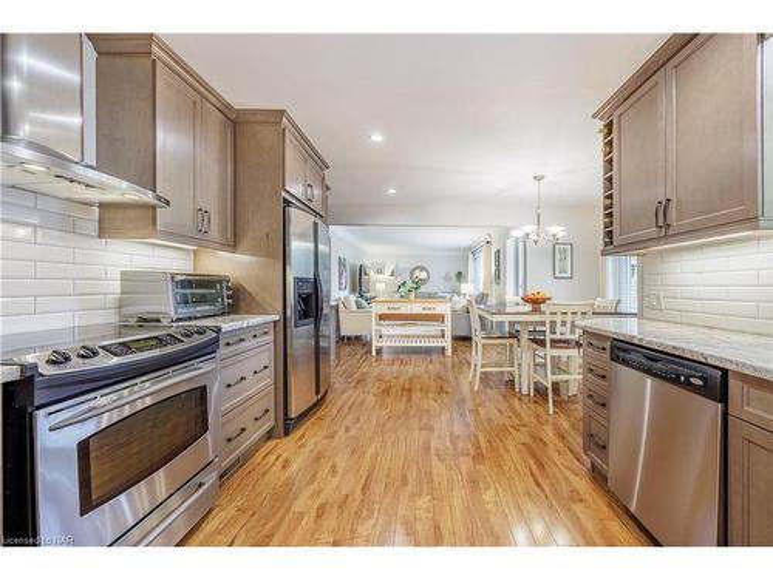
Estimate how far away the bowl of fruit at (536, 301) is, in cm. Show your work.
Endpoints: (524, 294), (540, 310)
Real size ≈ 24.9 cm
Size in the image = √((540 − 524)² + (310 − 294)²) = 23 px
Focal length ≈ 370 px
Distance from the camera = focal length × real size ÷ size in the image = 370 × 24.9 ÷ 23 = 400.6 cm
